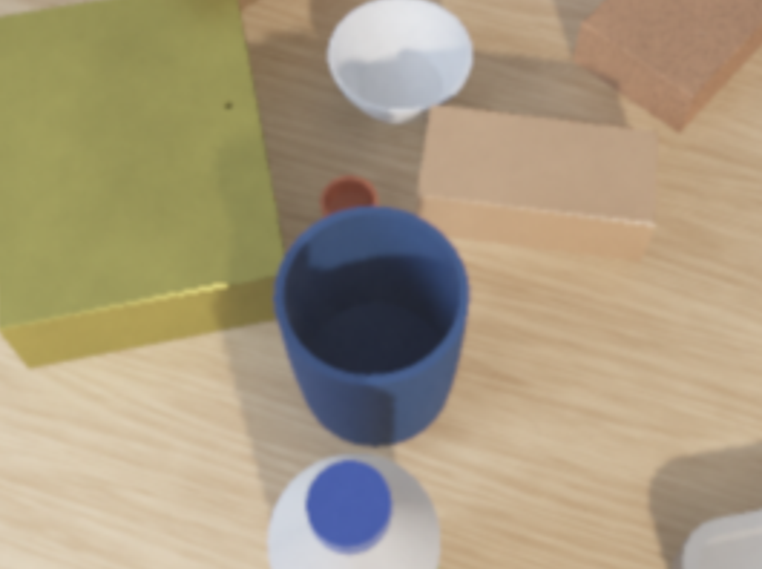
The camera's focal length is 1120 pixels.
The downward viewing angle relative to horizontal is 65 degrees.
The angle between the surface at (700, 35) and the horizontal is 0 degrees.
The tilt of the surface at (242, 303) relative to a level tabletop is 90 degrees.
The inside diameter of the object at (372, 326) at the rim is 8 cm.
